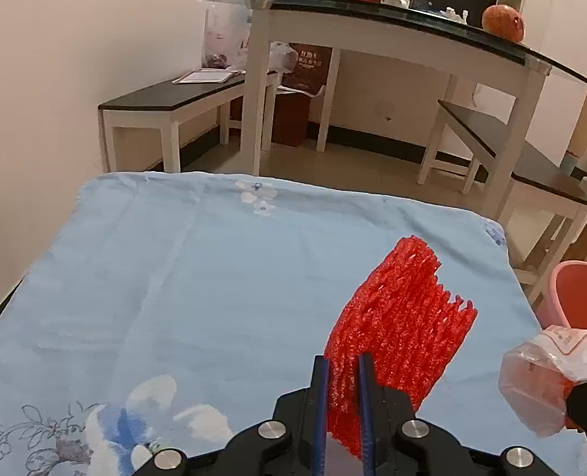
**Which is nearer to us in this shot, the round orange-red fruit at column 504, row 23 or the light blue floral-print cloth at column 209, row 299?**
The light blue floral-print cloth sits closer.

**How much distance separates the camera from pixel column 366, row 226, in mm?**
Close to 365 mm.

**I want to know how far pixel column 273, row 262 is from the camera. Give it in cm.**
It's about 30.9 cm away.

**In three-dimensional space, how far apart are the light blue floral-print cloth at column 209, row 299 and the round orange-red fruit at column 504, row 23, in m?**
About 0.618 m apart.

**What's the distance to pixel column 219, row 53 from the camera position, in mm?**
Close to 1440 mm.

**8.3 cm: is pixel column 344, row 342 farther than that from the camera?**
yes

